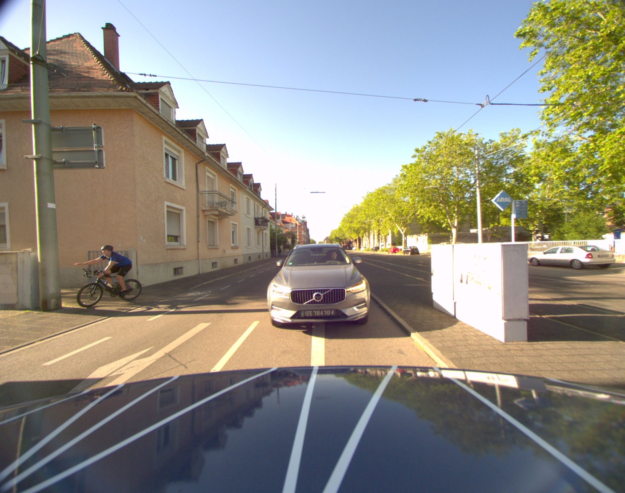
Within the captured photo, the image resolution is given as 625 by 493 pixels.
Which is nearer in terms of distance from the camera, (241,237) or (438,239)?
(241,237)

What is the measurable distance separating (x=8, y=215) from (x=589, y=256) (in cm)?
2815

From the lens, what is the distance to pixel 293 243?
70815mm

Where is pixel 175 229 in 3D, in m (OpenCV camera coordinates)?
(-7.19, -0.90, 12.39)

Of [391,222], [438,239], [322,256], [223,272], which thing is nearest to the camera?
[322,256]

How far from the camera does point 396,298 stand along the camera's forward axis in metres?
6.74

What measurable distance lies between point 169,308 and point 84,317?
6.06 feet

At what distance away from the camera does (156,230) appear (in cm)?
1064

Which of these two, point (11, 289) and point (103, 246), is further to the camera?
point (103, 246)

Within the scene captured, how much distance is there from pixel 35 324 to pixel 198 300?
3646 millimetres

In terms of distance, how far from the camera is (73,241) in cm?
939

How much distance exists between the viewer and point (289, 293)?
3865mm

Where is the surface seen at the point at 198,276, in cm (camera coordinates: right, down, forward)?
(-672, 179, 1377)

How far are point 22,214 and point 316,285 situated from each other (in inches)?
508

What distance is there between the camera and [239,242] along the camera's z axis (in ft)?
70.8

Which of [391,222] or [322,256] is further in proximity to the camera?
[391,222]

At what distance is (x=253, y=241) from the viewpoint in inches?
1014

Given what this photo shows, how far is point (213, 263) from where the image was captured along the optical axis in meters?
15.9

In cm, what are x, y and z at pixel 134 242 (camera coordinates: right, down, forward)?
(-709, -15, 939)

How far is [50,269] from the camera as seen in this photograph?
599 cm

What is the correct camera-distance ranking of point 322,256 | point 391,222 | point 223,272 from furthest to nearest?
point 391,222 → point 223,272 → point 322,256

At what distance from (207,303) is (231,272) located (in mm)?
8769

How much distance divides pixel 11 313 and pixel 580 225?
35863 mm
